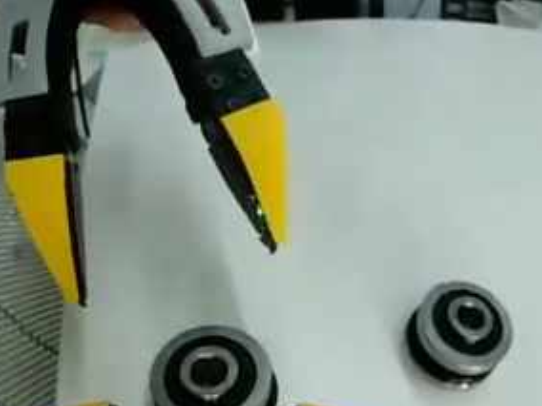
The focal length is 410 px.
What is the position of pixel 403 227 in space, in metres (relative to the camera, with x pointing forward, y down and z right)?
(0.210, 0.013, 0.072)

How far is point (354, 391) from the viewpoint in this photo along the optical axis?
0.139 m

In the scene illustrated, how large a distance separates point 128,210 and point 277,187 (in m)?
0.123

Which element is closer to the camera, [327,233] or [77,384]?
[77,384]

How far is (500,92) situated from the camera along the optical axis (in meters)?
0.375

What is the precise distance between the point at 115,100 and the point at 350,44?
29.6 cm

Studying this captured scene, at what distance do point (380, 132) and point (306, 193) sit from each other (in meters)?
0.097

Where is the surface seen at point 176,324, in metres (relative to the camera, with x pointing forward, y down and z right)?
(0.162, 0.052, -0.039)

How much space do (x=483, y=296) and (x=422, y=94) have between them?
255 millimetres

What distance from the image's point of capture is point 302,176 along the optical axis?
247mm

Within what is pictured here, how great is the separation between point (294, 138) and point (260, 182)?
0.522 ft

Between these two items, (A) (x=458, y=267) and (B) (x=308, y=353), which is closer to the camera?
(B) (x=308, y=353)

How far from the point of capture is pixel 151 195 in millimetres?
234

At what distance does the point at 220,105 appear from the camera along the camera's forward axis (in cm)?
12.9

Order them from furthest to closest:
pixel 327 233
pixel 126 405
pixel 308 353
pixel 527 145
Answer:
1. pixel 527 145
2. pixel 327 233
3. pixel 308 353
4. pixel 126 405

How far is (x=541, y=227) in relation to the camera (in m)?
0.208

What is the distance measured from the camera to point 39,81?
4.45 inches

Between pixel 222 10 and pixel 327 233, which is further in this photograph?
pixel 327 233

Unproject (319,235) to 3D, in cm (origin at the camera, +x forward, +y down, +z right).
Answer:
(20.6, 1.7, 2.5)

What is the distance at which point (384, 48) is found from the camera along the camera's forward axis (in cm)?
47.0

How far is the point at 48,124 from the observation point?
4.43 inches

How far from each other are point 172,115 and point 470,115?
0.259 metres

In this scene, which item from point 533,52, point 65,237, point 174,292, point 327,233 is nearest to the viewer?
point 65,237
